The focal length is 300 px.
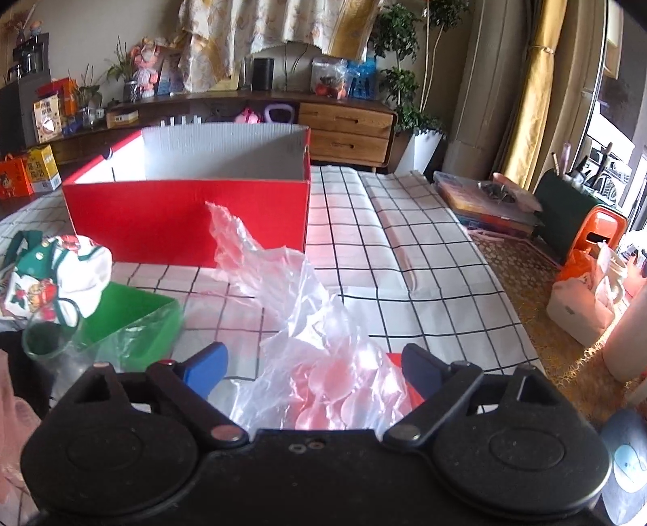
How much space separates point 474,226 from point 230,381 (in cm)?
44.8

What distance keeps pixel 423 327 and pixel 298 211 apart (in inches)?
6.52

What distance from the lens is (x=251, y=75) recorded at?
1.499 meters

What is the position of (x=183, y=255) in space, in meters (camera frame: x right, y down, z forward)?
(-0.144, -0.022, 0.303)

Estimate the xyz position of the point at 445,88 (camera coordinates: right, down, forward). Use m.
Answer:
(0.771, -1.127, 1.433)

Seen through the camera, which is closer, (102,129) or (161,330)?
(161,330)

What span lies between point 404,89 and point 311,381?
1.762 meters

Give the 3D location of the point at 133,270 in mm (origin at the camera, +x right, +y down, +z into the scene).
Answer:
(-210, -6, 298)

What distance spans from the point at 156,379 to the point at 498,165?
1.811 meters

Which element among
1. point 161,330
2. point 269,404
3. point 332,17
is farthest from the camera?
point 332,17

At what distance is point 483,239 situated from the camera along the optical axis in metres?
0.446

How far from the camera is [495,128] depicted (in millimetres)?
1325

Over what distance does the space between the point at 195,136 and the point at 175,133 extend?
3.5cm

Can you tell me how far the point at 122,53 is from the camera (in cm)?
127.8

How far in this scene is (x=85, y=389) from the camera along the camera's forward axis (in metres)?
0.065

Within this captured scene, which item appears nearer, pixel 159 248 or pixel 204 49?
pixel 159 248

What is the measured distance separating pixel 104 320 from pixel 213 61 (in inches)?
70.75

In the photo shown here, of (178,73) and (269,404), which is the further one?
(178,73)

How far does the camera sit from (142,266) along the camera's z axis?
30.5cm

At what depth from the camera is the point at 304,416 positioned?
0.535ft

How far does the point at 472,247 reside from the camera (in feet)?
1.227

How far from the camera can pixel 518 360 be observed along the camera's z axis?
25.1 centimetres

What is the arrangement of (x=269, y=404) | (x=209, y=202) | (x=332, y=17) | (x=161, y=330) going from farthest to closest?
(x=332, y=17), (x=209, y=202), (x=161, y=330), (x=269, y=404)
